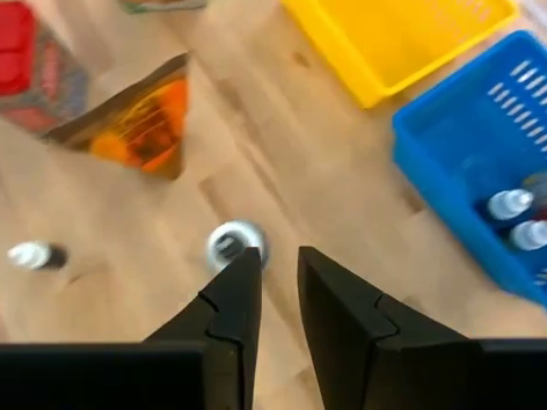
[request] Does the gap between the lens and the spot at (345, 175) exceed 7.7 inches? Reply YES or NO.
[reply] YES
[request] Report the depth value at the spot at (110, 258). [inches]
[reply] 10.9
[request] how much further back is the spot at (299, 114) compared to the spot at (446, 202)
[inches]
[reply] 1.8
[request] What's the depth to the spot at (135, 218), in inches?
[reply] 11.2
